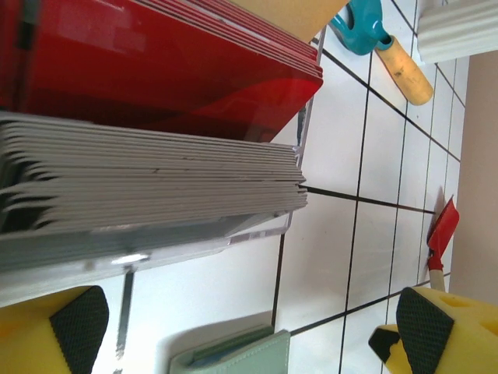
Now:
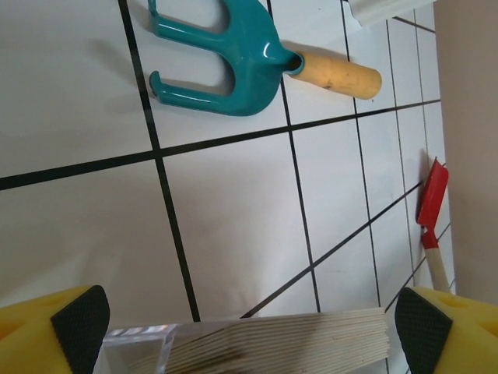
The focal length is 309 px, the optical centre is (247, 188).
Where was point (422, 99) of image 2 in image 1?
[448, 148]
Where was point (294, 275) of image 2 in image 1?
[346, 193]
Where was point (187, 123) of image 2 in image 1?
[321, 32]
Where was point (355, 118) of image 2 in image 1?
[405, 119]
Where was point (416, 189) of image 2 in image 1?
[431, 215]
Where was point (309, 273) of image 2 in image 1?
[354, 201]
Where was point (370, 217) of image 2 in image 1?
[398, 203]
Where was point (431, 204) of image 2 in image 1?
[441, 234]
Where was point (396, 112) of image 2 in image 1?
[430, 141]
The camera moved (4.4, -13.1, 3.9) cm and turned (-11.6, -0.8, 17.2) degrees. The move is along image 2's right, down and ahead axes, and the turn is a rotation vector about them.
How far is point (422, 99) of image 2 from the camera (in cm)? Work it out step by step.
Same point in image 1: (448, 148)
Lens distortion: small
With the camera's turn undone = (448, 148) rotated by (11.6, 0.8, -17.2) degrees = (436, 17)
Shift in y = 17 − 99 = -82 px
Pixels from centre = 17 − 188 = -171 px
Depth = (focal length × move down − pixels from centre × move ahead) / shift = (309 × (-13.1) − (-171) × 3.9) / (-82) = (-4047.9 − (-666.9)) / (-82) = -3381 / (-82) = 41.2 cm
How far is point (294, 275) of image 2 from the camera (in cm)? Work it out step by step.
Same point in image 1: (346, 193)
Lens distortion: small
With the camera's turn undone = (346, 193) rotated by (11.6, 0.8, -17.2) degrees = (341, 99)
Shift in y = 99 − 275 = -176 px
Pixels from centre = 99 − 188 = -89 px
Depth = (focal length × move down − pixels from centre × move ahead) / shift = (309 × (-13.1) − (-89) × 3.9) / (-176) = (-4047.9 − (-347.1)) / (-176) = -3700.8 / (-176) = 21.0 cm
